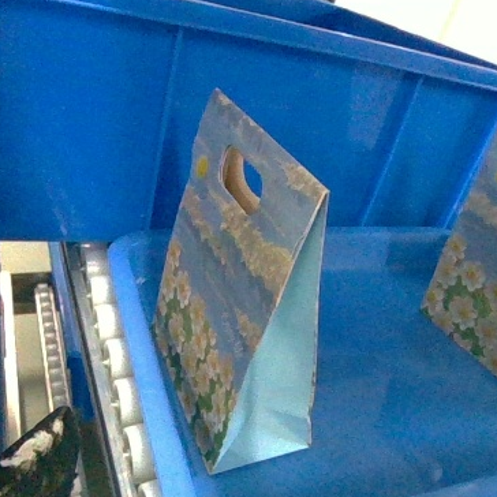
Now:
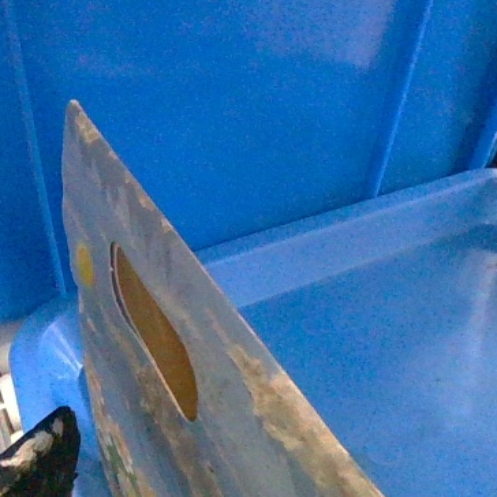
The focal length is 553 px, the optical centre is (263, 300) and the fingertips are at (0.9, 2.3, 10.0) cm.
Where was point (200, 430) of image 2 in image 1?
[257, 214]
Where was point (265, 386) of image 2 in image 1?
[294, 171]
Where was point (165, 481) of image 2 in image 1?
[217, 282]
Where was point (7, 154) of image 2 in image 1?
[145, 136]
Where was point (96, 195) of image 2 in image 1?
[223, 128]
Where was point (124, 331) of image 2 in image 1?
[221, 191]
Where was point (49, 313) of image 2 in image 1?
[135, 237]
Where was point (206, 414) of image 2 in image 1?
[264, 200]
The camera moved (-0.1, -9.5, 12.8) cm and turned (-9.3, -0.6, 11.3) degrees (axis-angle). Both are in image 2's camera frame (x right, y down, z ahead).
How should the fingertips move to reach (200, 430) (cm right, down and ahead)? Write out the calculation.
In image 1: (257, 214)
Lens distortion: small
Corrected for the turn = (257, 214) rotated by (9.3, 0.6, -11.3) degrees = (236, 122)
Shift in y = 122 - 430 = -308 px
Pixels from centre = 122 - 300 = -178 px
Depth = (focal length · move down - pixels from centre · move ahead) / shift = (553 · (-9.5) - (-178) · 12.8) / (-308) = (-5253.5 - (-2278.4)) / (-308) = -2975.1 / (-308) = 9.7 cm
Right of the camera = (x - centre x) · depth / focal length = (200 - 263) · 9.7 / 553 = -1.1 cm
Down from the camera = (y - centre y) · depth / focal length = (430 - 300) · 9.7 / 553 = 2.3 cm
Offset = (right, down, depth) - fingertips = (-1.1, 2.3, 9.7) - (0.9, 2.3, 10.0) = (-2.0, 0.0, -0.3) cm
Would the fingertips close on that exact spot? yes
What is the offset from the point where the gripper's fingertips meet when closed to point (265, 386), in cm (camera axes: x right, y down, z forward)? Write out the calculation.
In image 1: (294, 171)
Lens distortion: small
Corrected for the turn = (294, 171) rotated by (9.3, 0.6, -11.3) degrees = (265, 68)
Shift in y = 68 - 386 = -318 px
Pixels from centre = 68 - 300 = -232 px
Depth = (focal length · move down - pixels from centre · move ahead) / shift = (553 · (-9.5) - (-232) · 12.8) / (-318) = (-5253.5 - (-2969.6)) / (-318) = -2283.9 / (-318) = 7.2 cm
Right of the camera = (x - centre x) · depth / focal length = (265 - 263) · 7.2 / 553 = 0.0 cm
Down from the camera = (y - centre y) · depth / focal length = (386 - 300) · 7.2 / 553 = 1.1 cm
Offset = (right, down, depth) - fingertips = (0.0, 1.1, 7.2) - (0.9, 2.3, 10.0) = (-0.9, -1.2, -2.8) cm
Would the fingertips close on that exact spot? no
